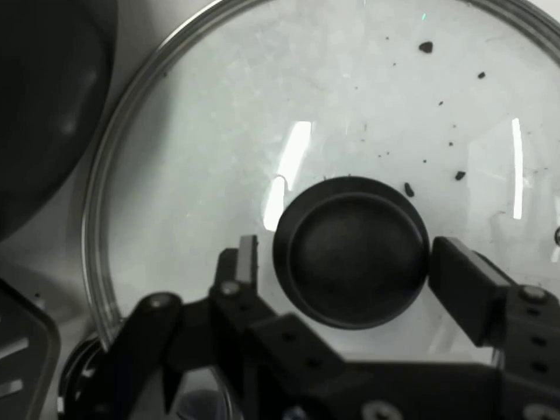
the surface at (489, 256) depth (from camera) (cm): 19.4
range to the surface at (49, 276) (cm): 22.2
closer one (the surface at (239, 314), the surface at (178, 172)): surface at (239, 314)
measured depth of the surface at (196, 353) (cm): 11.5
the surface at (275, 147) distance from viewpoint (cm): 20.4
